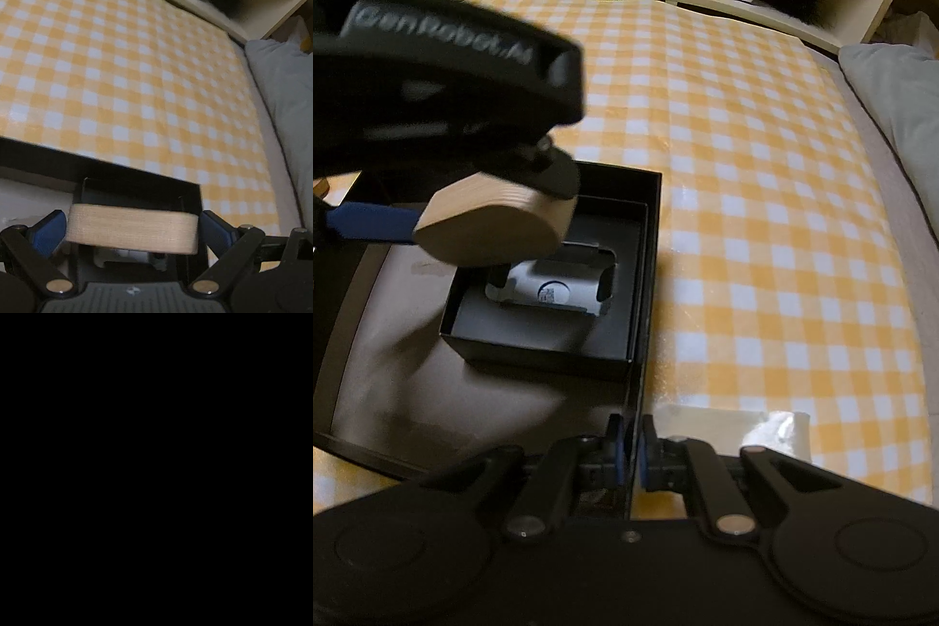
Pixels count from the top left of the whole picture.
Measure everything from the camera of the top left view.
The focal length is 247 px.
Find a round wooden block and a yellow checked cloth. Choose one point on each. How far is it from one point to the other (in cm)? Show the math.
Round wooden block: pixel (133, 231), depth ≈ 13.6 cm
Yellow checked cloth: pixel (100, 63), depth ≈ 31.3 cm
Gap across the image ≈ 17.1 cm
Depth gap = 31.3 − 13.6 = 17.7 cm
Straight-line distance = √(gap across the image² + depth gap²) = √(17.1² + 17.7²) = 24.6 cm
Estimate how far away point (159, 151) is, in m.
0.297
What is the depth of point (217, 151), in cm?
35.1
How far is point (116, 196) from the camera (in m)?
0.214
